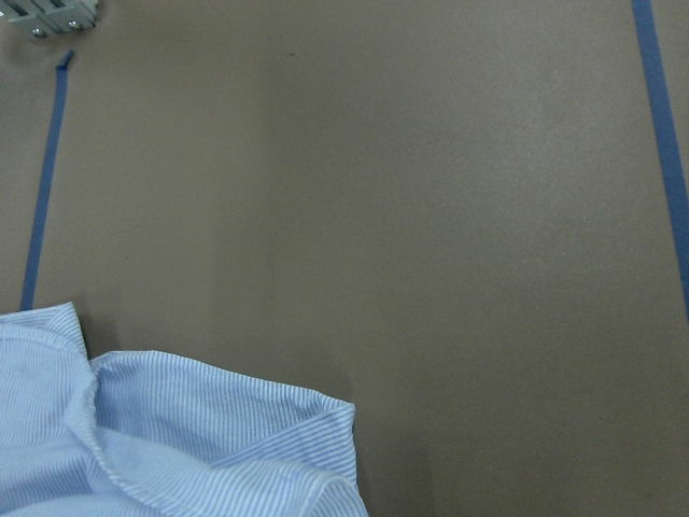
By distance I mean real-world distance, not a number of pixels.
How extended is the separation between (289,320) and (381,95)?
0.15m

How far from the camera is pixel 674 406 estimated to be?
23.4cm

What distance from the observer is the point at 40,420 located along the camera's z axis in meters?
0.30

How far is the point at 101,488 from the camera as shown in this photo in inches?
10.91

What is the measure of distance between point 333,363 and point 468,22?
22.7cm

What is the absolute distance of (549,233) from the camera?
0.27 m

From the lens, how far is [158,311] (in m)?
0.31

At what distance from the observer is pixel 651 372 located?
0.788 ft

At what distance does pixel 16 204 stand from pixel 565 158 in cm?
37.1

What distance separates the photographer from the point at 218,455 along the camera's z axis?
276mm

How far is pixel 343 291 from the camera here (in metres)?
0.29

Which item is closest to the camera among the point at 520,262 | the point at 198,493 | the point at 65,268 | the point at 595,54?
the point at 198,493

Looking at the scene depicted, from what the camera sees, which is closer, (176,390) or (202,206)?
(176,390)

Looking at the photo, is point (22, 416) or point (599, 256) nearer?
point (599, 256)

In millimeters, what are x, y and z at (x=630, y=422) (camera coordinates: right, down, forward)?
(136, 79, 237)

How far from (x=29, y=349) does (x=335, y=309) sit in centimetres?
20.0

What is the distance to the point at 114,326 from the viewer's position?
31.6 centimetres

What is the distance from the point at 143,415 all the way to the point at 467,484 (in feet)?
0.61

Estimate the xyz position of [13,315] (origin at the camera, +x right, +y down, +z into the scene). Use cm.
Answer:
(-22.3, 3.9, 33.3)

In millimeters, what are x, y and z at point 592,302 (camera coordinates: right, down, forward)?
(126, 23, 254)

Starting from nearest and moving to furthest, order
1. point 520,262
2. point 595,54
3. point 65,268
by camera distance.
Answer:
1. point 520,262
2. point 595,54
3. point 65,268

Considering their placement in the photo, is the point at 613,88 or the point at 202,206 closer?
the point at 613,88

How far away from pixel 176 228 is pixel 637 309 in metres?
0.27
